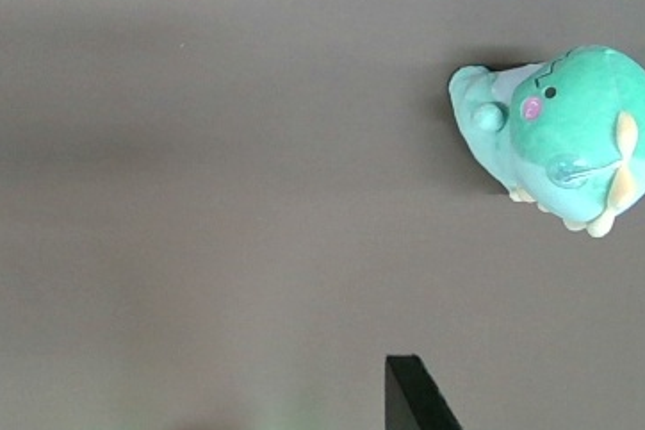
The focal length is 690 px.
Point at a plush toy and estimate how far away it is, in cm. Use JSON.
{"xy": [571, 132], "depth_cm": 45.7}
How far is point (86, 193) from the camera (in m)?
0.65
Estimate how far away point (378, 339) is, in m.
0.69
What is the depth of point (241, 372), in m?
0.70
